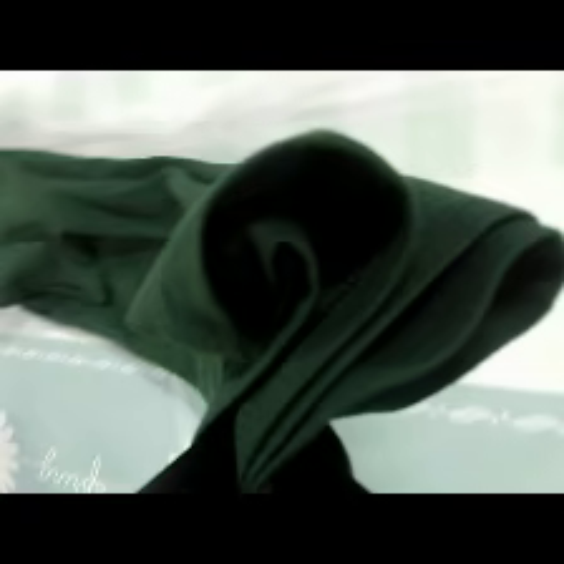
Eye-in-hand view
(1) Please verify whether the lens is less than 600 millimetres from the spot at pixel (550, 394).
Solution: yes
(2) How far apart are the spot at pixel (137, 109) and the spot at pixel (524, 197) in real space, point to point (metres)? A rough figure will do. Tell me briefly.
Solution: distance from the spot at pixel (137, 109) to the spot at pixel (524, 197) is roughly 0.29 metres
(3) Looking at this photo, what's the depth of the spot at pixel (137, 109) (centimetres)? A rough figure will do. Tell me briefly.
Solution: Seen from the camera, the spot at pixel (137, 109) lies at a depth of 44 centimetres.
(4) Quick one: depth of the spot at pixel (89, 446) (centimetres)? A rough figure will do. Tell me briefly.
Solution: In this image, the depth of the spot at pixel (89, 446) is roughly 53 centimetres.
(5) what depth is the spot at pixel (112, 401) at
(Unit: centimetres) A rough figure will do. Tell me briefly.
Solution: The spot at pixel (112, 401) appears at a camera distance of 51 centimetres.
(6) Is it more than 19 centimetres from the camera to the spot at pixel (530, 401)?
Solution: yes
